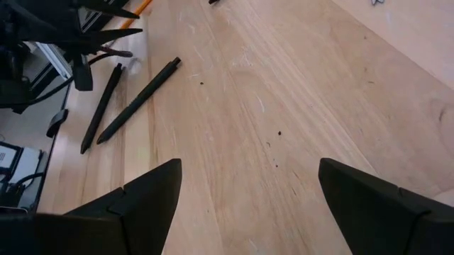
Gripper needs to face the pencil at pixel (169, 69). What's the shift across and up/down, in mm? Return JSON. Count right and down as positive.
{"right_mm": -76, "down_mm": -28}

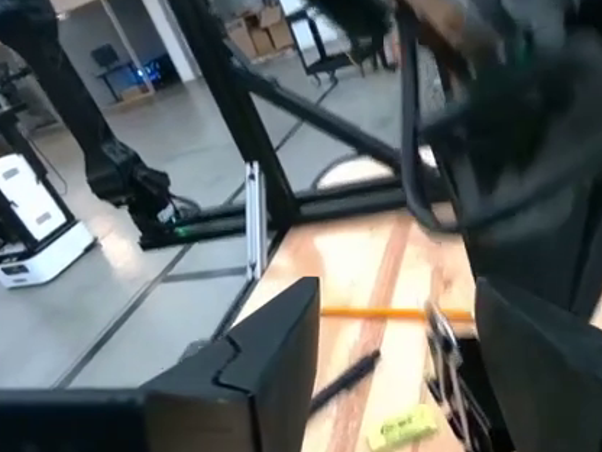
Gripper needs to face the yellow-green eraser. What's the shift across and up/down, in mm? Return JSON. Positive means right and down.
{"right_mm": 33, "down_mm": 201}

